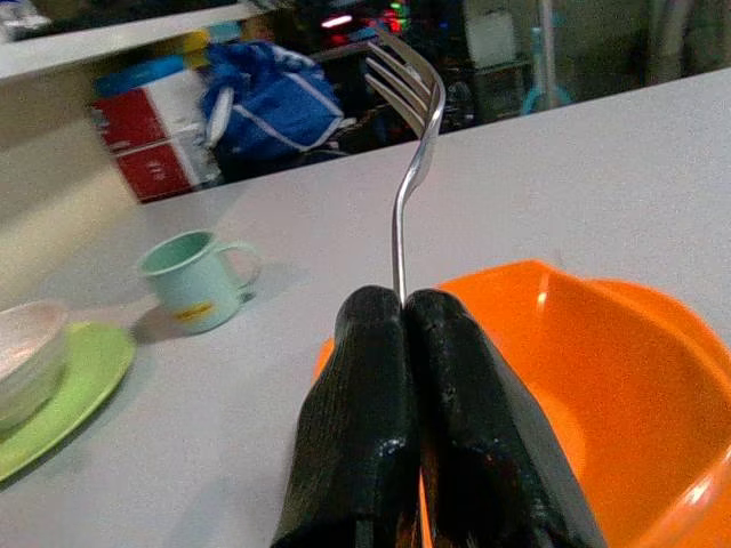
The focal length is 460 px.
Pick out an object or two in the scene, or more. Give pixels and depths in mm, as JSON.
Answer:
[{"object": "silver fork", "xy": [430, 133], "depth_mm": 114}]

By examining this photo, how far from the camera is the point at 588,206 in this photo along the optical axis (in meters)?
0.45

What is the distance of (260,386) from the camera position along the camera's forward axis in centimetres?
35.8

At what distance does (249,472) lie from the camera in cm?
29.2

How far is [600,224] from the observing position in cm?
41.3

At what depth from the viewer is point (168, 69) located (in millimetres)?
921

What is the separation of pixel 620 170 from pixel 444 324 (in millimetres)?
494

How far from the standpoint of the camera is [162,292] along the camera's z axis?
0.42 metres

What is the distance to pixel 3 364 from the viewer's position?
16.71 inches

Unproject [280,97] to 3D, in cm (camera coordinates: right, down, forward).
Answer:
(-17.5, -34.4, 91.5)

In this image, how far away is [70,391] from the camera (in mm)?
409

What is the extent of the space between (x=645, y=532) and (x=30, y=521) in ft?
1.18

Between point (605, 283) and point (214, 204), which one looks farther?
point (214, 204)

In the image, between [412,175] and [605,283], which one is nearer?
[412,175]

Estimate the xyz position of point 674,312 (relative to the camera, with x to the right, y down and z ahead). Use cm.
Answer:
(18.7, 2.5, 28.5)

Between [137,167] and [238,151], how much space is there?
204 mm

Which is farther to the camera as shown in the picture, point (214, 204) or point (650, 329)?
point (214, 204)

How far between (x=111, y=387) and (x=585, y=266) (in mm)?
398
